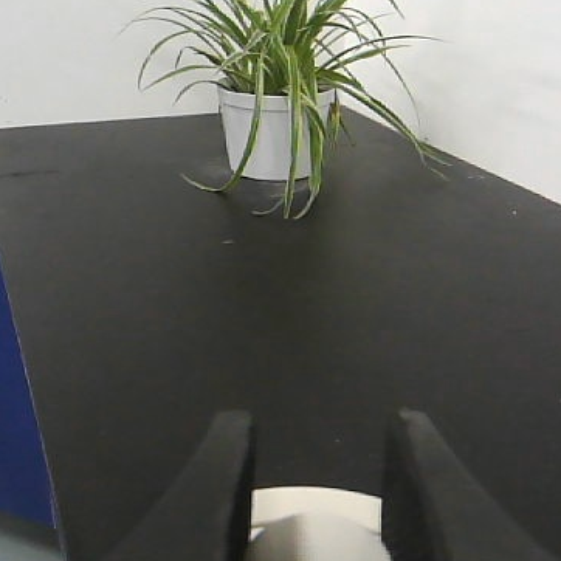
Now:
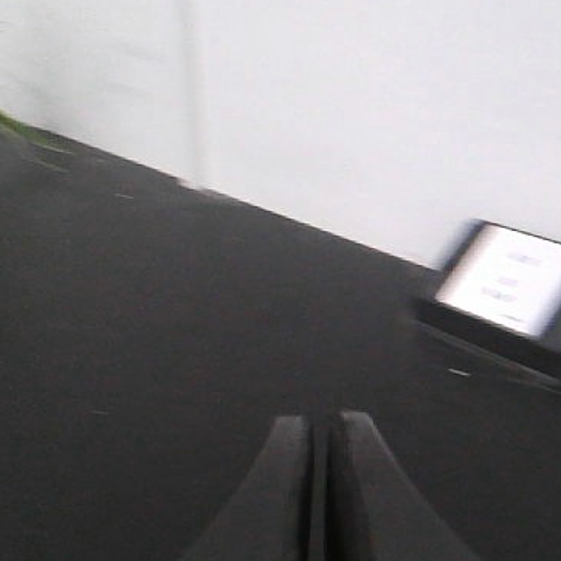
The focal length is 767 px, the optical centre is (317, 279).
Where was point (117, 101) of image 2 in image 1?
[511, 124]
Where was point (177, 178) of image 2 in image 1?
[560, 205]
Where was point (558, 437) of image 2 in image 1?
out of view
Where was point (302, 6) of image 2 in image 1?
out of view
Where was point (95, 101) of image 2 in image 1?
[486, 121]
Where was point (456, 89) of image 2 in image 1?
out of view
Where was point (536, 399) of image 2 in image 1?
out of view
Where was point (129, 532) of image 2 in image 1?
out of view
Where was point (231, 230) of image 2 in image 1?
out of view
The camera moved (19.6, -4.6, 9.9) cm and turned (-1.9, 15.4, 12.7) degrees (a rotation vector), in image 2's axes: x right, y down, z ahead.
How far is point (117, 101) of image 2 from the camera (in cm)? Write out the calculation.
Same point in image 1: (511, 124)
Lens distortion: small
With the camera's turn undone = (511, 124) rotated by (1.9, -15.4, -12.7) degrees = (263, 86)
Parallax in x = 263 − 117 = 146 px
Pixels from centre = 263 − 317 = -54 px
Depth = (focal length × move right − pixels from centre × move ahead) / parallax = (767 × 19.6 − (-54) × 9.9) / 146 = (15033.2 − (-534.6)) / 146 = 15567.8 / 146 = 106.6 cm
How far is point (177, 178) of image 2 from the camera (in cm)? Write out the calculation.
Same point in image 1: (560, 205)
Lens distortion: small
With the camera's turn undone = (560, 205) rotated by (1.9, -15.4, -12.7) degrees = (325, 156)
Parallax in x = 325 − 177 = 148 px
Pixels from centre = 325 − 317 = 8 px
Depth = (focal length × move right − pixels from centre × move ahead) / parallax = (767 × 19.6 − 8 × 9.9) / 148 = (15033.2 − 79.2) / 148 = 14954 / 148 = 101.0 cm
